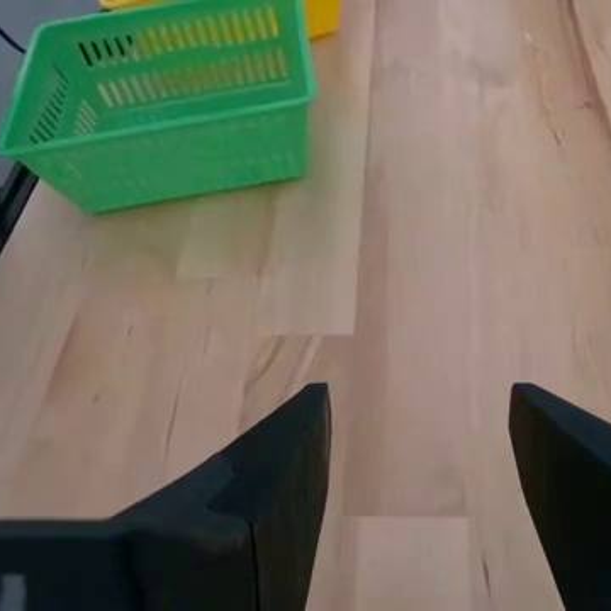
### left shift needed to align gripper with the green basket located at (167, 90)?
Yes.

### What vertical jog, in the end effector's frame, puts the fingertips in line with the green basket, in cm? Roughly is fine. Leave out the unit. Count down as positive.
-6

### How far ahead of the fingertips is the green basket, measured along the gripper's pointing direction, in cm? Roughly is fine. Leave out the unit.
27

